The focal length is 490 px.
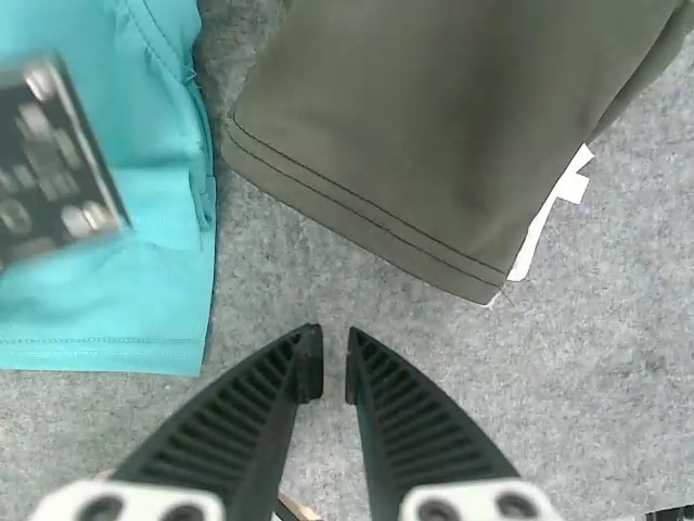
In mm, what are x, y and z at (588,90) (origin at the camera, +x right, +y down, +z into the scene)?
(97, -72, 207)

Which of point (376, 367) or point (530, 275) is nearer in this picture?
point (376, 367)

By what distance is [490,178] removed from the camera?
8.58 inches

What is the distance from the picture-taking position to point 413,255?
0.721 feet

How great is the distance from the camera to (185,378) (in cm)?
26.0

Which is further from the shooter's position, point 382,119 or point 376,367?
point 382,119

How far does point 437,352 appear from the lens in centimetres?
27.7

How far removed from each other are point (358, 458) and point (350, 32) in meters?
0.222

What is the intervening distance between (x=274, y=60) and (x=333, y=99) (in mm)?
29

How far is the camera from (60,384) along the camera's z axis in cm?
25.6

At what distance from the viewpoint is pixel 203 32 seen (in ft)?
0.764

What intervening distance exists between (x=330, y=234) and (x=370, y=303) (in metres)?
0.044

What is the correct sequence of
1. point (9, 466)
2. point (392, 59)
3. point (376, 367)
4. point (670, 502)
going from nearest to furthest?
point (376, 367) → point (392, 59) → point (9, 466) → point (670, 502)

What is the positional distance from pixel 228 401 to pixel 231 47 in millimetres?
192

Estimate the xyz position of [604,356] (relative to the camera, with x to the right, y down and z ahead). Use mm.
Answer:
(145, 56, 289)

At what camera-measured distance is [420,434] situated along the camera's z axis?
0.092 meters

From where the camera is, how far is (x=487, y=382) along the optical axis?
0.284 m

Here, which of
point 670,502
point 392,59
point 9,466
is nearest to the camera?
point 392,59

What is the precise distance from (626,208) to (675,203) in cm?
2.9

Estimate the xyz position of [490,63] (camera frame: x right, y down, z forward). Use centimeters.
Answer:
(5.7, -8.5, 21.0)

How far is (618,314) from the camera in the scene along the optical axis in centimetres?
28.5

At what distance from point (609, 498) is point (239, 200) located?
0.951 feet
